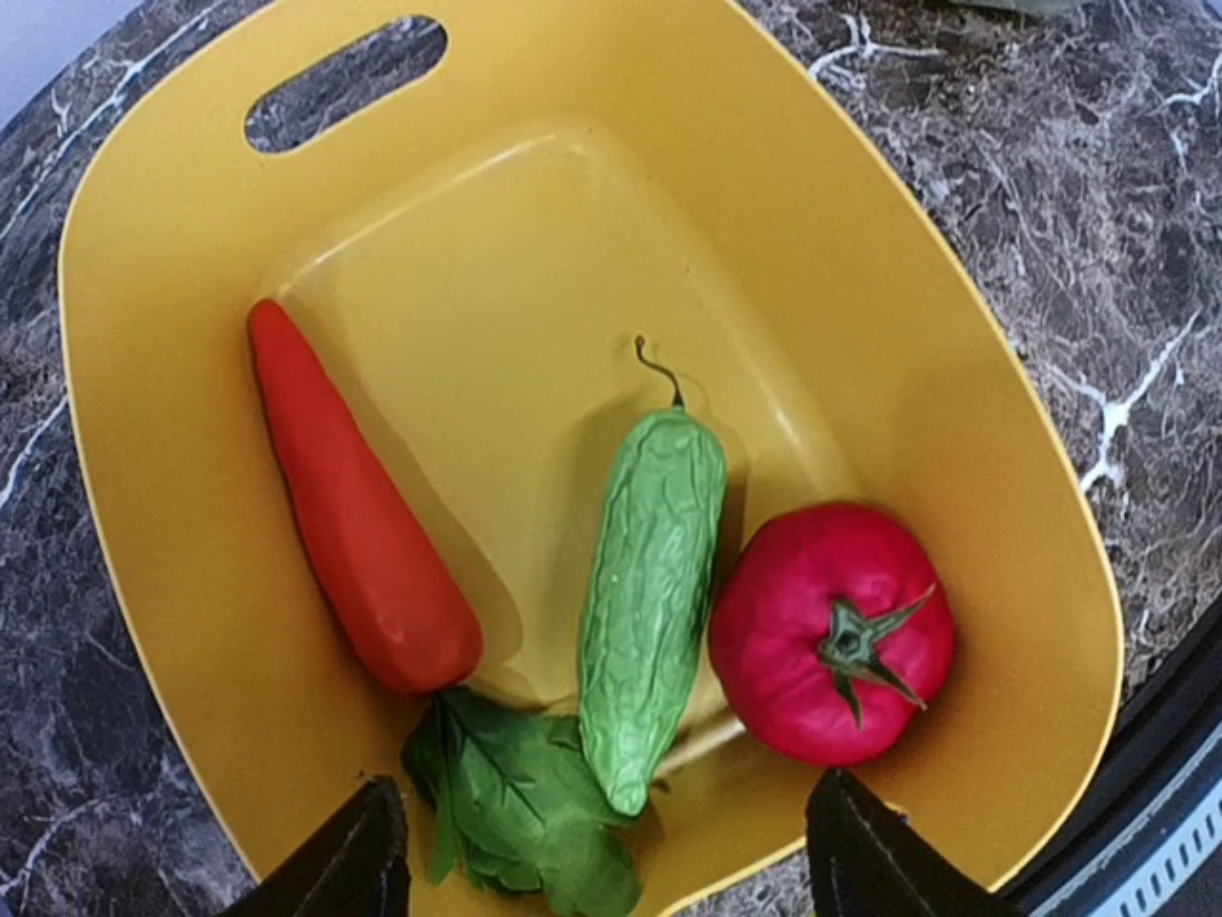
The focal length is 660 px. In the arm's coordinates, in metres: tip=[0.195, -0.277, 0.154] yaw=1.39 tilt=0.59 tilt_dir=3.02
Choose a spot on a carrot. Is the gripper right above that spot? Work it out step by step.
Carrot: pixel (409, 621)
Going straight down, the gripper lands at: (620, 693)
Error right in the picture ≈ -0.068 m
Error up in the picture ≈ 0.022 m
Picture right, in the arm's axes = (cos(yaw), sin(yaw)) = (cos(1.39), sin(1.39)) = (0.180, 0.984)
Picture up, in the arm's axes = (-sin(yaw), cos(yaw)) = (-0.984, 0.180)
Move = error right * picture right + error up * picture up = -0.068 * (0.180, 0.984) + 0.022 * (-0.984, 0.180) = (-0.034, -0.063) m
Goal = tip + move = (0.195, -0.277) + (-0.034, -0.063) = (0.161, -0.340) m
Distance to move = sqrt((-0.034)^2 + (-0.063)^2) = 0.072 m
Lined up (within 0.02 m)? 0.072 >= 0.02, so no
